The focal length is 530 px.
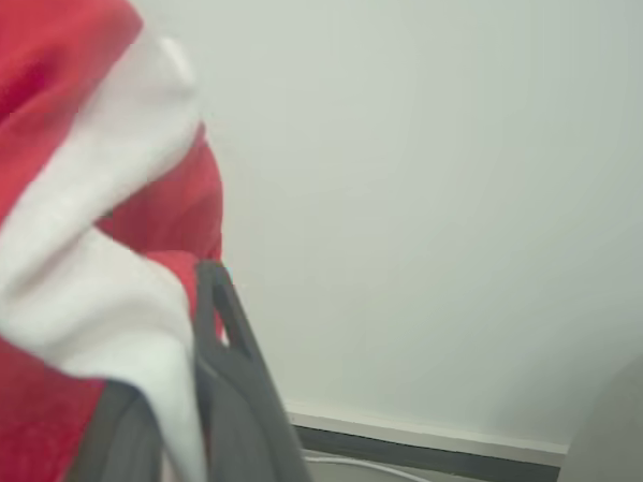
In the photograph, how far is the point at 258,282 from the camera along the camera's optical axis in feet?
2.250

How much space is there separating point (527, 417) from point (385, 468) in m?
0.194

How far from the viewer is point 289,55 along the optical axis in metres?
0.545

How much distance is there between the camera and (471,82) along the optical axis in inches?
21.28

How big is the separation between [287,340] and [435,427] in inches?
8.74

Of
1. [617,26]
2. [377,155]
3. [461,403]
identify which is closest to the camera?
[617,26]

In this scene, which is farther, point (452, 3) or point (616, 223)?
point (616, 223)

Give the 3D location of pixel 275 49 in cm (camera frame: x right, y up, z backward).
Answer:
(-4.7, 19.6, -54.3)

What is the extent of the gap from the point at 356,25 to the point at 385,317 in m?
0.339

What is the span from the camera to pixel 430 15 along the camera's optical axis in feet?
1.691

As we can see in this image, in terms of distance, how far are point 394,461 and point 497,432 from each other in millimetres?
138

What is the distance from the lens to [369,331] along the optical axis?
0.694 m

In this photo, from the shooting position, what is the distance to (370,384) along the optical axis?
2.417 feet

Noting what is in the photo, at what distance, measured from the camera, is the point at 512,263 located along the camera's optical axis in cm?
62.4

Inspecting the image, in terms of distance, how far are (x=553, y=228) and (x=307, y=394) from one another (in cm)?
37.4

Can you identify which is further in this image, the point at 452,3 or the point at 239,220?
the point at 239,220

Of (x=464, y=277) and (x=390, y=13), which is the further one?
(x=464, y=277)

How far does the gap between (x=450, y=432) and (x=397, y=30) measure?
1.670ft

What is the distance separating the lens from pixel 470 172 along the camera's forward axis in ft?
1.907

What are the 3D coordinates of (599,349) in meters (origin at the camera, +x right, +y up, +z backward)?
(0.292, -0.117, -0.660)

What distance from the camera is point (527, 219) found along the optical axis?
0.599 m

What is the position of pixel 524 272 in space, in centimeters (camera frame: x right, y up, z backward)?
(20.6, -3.2, -62.7)

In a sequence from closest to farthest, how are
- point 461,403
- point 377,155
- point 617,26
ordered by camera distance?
point 617,26
point 377,155
point 461,403
